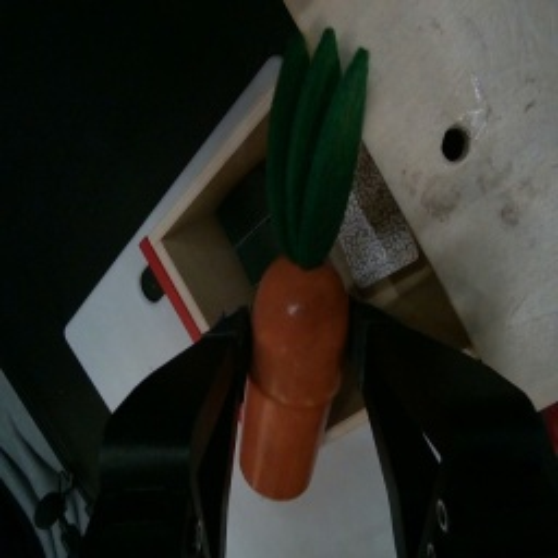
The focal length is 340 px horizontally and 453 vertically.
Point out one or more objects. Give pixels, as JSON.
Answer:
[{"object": "carrot", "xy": [290, 360]}]

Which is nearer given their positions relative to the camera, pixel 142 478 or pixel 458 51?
pixel 142 478

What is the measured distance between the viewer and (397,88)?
0.115 m

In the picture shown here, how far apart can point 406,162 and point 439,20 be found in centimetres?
3.4

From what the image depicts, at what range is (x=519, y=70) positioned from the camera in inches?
4.14

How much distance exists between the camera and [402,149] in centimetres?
11.8

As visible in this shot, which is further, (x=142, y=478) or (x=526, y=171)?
(x=526, y=171)

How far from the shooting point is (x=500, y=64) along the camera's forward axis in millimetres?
106

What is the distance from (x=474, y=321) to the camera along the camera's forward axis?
12.4cm

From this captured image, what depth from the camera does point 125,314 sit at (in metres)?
0.300

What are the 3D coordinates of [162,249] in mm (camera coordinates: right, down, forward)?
(-55, -10, 160)

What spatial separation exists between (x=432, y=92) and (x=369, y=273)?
0.222ft

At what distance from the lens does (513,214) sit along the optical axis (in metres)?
0.113

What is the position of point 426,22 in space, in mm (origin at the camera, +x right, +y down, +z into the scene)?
(47, -61, 109)

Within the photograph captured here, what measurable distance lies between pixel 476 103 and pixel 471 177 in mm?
18

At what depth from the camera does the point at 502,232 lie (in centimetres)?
11.5
